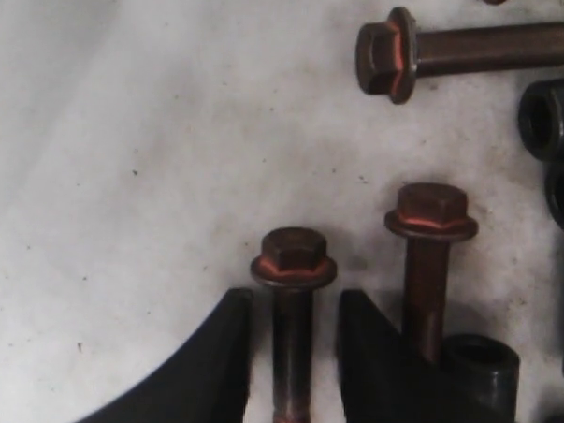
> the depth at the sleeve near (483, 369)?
4.3 inches.
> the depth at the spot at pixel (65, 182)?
4.6 inches.
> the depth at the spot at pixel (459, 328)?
4.8 inches.
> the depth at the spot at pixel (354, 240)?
4.6 inches.
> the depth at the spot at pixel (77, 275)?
4.8 inches.
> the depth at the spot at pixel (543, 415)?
5.0 inches.
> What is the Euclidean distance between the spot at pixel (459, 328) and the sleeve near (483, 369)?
0.5 inches
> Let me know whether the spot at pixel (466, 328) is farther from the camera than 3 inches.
yes
